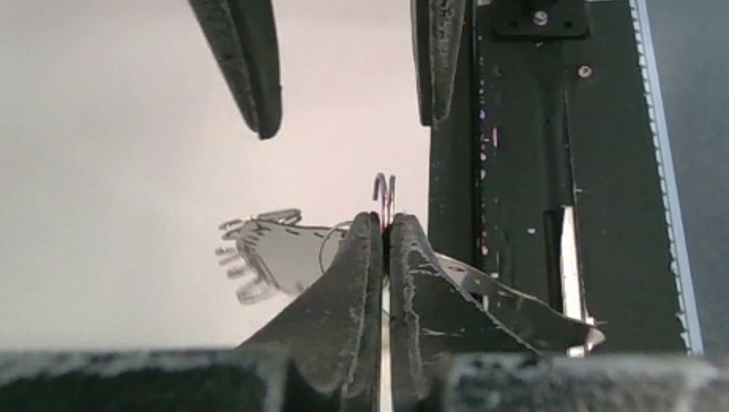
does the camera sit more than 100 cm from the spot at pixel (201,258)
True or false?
false

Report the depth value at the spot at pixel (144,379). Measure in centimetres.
The spot at pixel (144,379) sits about 3.4 cm away.

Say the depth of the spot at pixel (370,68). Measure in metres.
The camera is 0.500 m from the spot at pixel (370,68).

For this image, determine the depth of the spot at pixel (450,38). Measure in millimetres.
107 mm from the camera.

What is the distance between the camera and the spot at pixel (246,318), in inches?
17.0 in, roughly.

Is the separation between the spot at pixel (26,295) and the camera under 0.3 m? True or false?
false

